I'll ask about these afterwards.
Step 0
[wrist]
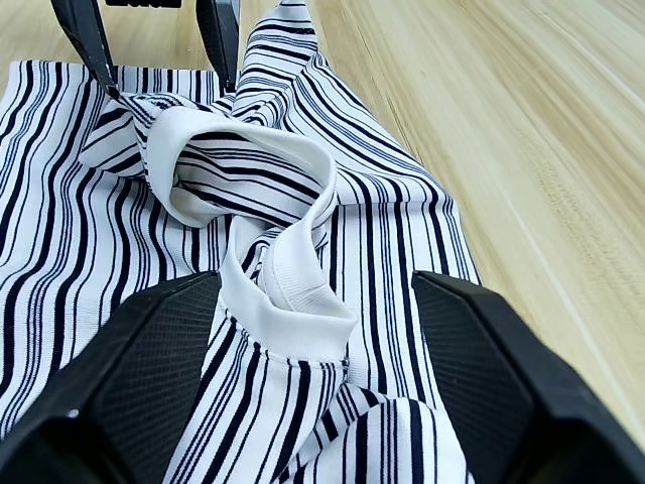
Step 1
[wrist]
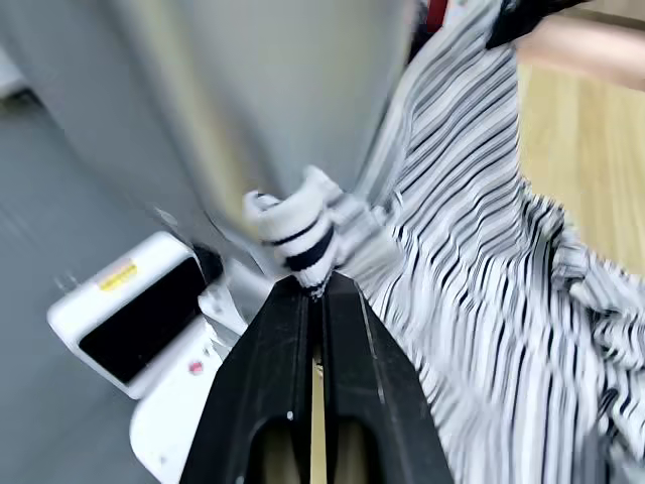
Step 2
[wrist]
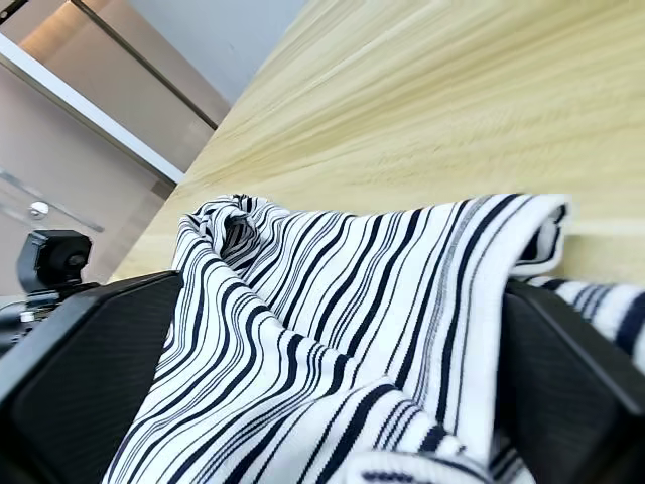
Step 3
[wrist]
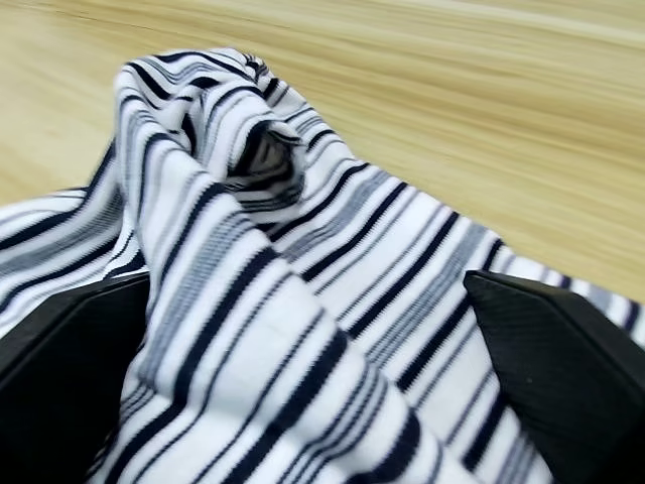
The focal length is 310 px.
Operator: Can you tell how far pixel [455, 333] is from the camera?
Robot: Approx. 9.1 cm
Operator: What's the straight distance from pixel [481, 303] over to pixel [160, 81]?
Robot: Approx. 12.9 cm
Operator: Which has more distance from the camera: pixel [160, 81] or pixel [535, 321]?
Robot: Pixel [160, 81]
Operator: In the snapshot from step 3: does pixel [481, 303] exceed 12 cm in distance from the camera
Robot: No
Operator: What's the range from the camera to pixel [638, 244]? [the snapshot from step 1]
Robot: Approx. 29.1 cm
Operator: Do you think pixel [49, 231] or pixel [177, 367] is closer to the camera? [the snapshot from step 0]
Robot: Pixel [177, 367]
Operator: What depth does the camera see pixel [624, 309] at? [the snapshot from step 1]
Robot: Approx. 22.6 cm
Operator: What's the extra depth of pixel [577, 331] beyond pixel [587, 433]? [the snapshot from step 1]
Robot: Approx. 4.0 cm
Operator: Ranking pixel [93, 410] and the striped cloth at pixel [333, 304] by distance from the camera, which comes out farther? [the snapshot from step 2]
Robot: The striped cloth at pixel [333, 304]
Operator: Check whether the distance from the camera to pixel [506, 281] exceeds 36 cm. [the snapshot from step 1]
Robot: No
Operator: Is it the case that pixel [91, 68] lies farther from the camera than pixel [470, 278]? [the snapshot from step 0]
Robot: No
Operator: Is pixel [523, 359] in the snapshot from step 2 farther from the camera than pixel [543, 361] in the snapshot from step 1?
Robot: No
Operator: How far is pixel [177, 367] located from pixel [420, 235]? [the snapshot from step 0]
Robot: Approx. 14.6 cm
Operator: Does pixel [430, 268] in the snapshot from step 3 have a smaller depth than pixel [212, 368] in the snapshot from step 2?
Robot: Yes
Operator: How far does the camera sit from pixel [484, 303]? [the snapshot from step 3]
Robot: Approx. 8.4 cm
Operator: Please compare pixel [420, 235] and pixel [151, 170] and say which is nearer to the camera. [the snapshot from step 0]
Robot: Pixel [151, 170]
